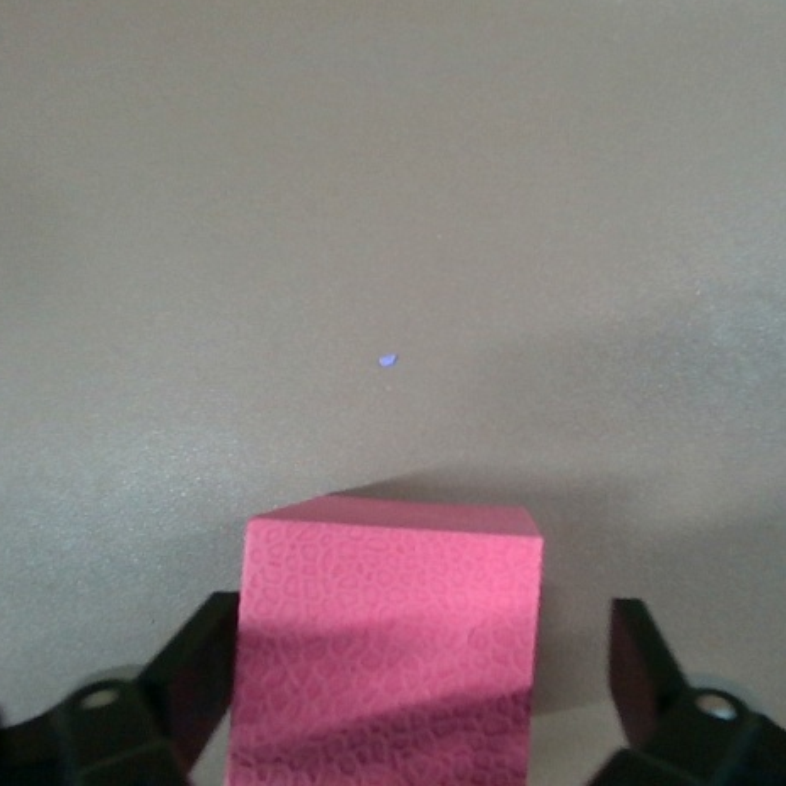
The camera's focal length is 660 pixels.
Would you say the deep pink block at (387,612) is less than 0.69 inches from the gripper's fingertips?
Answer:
no
